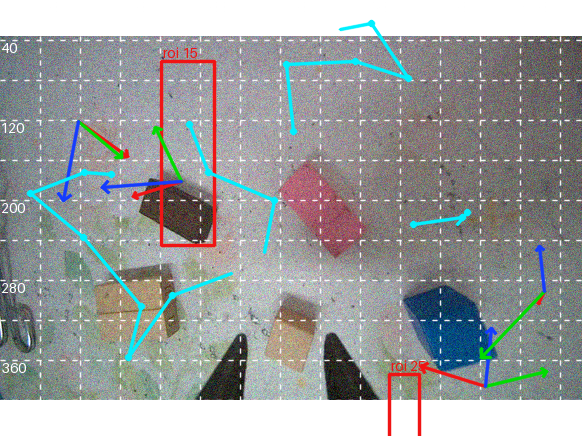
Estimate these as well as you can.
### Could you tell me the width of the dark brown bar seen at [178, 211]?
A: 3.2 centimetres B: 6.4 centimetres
A

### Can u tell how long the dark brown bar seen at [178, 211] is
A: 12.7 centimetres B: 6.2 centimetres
B

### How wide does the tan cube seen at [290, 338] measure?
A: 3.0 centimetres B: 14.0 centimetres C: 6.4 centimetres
A

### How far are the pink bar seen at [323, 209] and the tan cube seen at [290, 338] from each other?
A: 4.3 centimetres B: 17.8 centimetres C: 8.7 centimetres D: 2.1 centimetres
C

